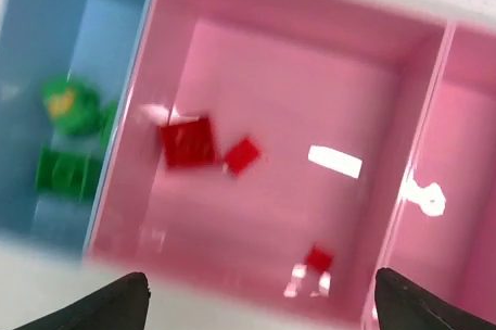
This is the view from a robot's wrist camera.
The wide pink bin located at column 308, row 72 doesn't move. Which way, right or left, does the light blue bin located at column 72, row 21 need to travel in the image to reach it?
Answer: right
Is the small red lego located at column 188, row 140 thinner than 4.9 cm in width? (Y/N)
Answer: Y
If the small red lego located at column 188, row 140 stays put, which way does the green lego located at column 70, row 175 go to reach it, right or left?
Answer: right
